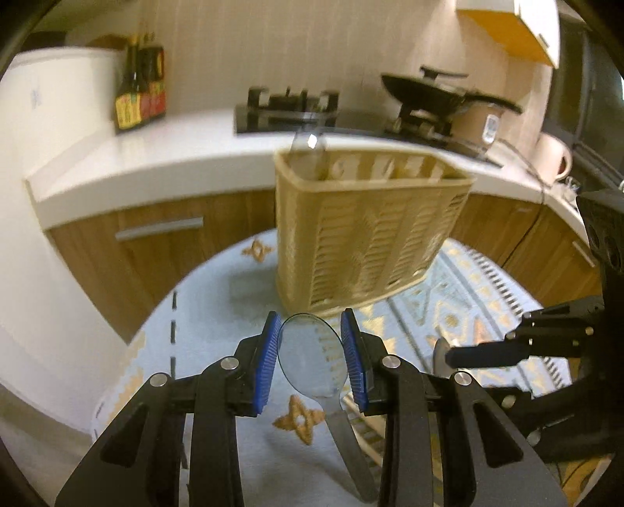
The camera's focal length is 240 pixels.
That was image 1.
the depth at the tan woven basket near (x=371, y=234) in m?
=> 0.176m
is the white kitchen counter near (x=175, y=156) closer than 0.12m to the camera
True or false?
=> False
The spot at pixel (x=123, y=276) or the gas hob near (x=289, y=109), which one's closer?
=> The spot at pixel (x=123, y=276)
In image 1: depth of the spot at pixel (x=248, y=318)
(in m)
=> 0.227m
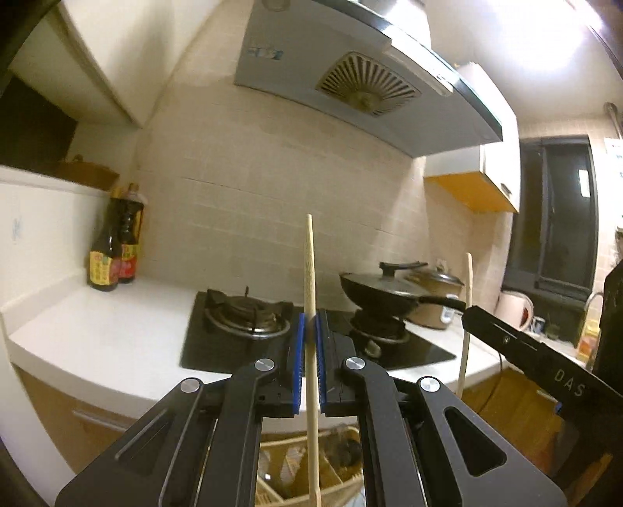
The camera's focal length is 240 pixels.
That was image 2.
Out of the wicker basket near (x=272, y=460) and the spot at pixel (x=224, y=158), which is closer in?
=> The wicker basket near (x=272, y=460)
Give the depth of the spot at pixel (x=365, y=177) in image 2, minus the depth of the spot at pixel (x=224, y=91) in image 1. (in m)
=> 0.337m
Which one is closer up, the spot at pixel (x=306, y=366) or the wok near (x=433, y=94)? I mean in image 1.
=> The spot at pixel (x=306, y=366)
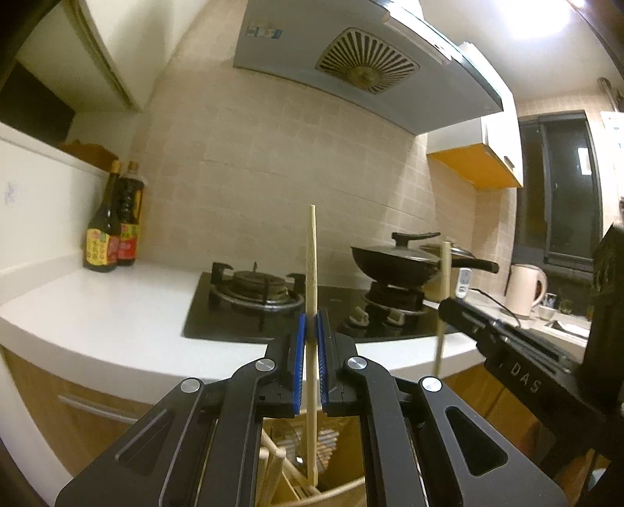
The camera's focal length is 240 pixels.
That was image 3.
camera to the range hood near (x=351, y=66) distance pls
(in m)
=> 0.613m
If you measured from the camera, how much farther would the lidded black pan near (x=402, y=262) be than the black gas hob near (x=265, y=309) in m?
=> 0.126m
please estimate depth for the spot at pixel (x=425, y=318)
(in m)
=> 0.574m
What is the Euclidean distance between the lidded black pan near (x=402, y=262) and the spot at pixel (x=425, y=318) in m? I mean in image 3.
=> 0.166m
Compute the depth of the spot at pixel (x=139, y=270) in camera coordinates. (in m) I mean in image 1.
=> 0.321m
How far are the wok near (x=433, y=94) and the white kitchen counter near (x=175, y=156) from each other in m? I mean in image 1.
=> 0.623m
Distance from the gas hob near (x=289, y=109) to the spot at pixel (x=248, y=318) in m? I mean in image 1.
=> 0.448m
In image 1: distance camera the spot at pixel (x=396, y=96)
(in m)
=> 0.561m
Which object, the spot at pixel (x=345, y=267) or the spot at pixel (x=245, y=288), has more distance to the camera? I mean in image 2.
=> The spot at pixel (x=345, y=267)
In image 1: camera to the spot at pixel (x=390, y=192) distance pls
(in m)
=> 0.149m
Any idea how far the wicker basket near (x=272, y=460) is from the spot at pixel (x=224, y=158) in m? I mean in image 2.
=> 0.824m
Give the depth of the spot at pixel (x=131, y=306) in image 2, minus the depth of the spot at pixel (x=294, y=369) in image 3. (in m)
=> 0.358m
